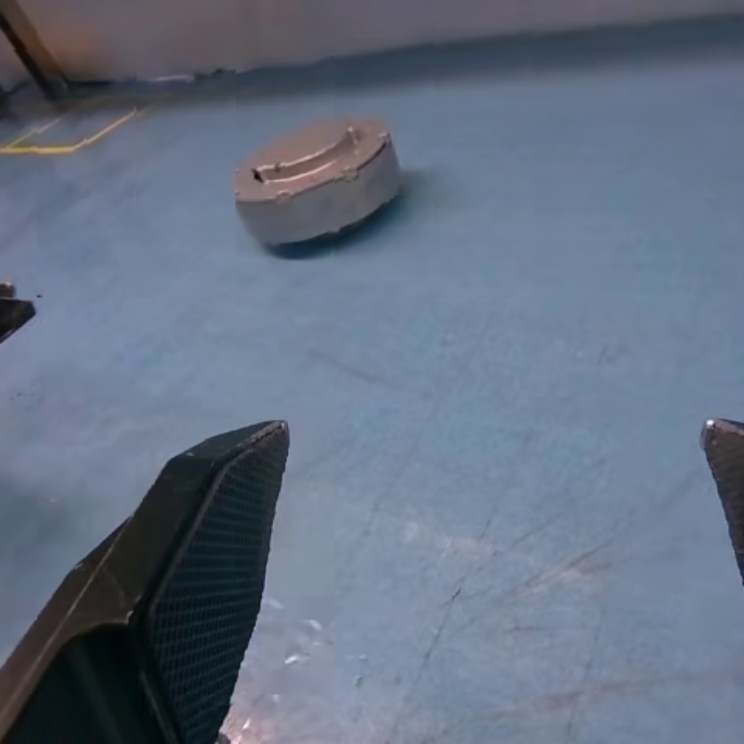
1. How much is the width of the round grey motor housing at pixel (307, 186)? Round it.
0.09 metres
